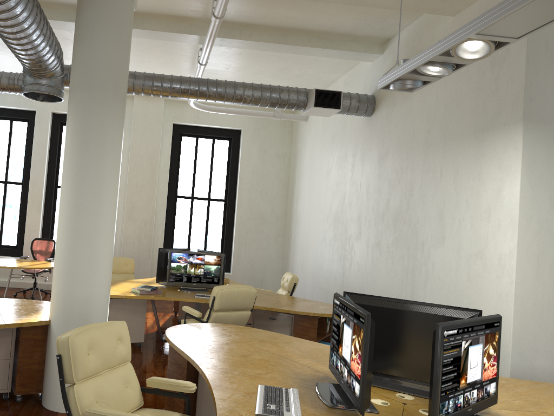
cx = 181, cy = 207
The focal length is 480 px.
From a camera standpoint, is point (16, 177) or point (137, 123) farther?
point (16, 177)

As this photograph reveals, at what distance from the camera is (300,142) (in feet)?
34.0

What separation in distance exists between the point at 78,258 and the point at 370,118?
500 cm

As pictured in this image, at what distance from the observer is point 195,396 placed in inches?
153

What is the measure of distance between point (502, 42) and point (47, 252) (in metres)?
8.58

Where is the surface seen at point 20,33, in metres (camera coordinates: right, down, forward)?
(-1.53, -1.65, 4.56)

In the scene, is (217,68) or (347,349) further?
(217,68)

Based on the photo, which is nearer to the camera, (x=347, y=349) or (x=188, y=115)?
(x=347, y=349)

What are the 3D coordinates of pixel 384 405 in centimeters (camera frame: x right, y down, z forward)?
(114, 110, 269)

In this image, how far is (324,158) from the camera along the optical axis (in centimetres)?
879

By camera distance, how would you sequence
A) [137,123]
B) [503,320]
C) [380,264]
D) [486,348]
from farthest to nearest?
[137,123], [380,264], [503,320], [486,348]

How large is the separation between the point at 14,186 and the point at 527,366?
15.1m

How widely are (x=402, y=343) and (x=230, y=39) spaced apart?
4.94 meters

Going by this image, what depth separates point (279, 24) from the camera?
6.42 metres

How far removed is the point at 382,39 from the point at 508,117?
285 cm

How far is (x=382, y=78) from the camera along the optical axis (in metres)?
3.85

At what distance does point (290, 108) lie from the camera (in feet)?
22.9

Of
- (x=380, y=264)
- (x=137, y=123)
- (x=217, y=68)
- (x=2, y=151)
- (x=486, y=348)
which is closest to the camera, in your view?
(x=486, y=348)

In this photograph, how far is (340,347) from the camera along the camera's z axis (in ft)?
9.46

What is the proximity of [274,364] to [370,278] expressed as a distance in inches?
151

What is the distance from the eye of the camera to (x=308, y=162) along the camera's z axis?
31.8 feet

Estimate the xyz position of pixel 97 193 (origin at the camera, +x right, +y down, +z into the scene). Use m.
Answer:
(-0.72, -0.13, 4.13)

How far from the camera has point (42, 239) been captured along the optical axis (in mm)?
9918
